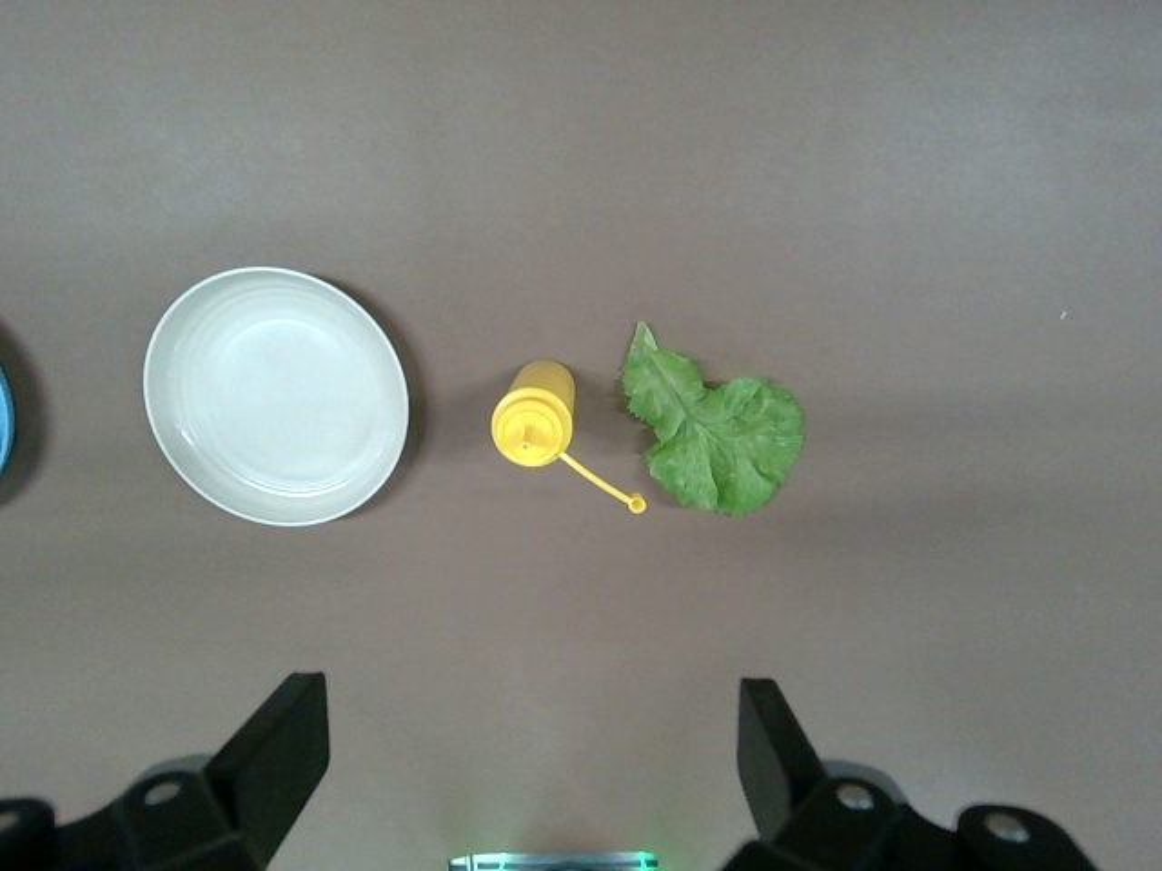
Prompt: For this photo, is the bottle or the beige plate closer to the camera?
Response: The bottle.

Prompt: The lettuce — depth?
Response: 0.537 metres.

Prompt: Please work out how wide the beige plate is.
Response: 0.199 metres.

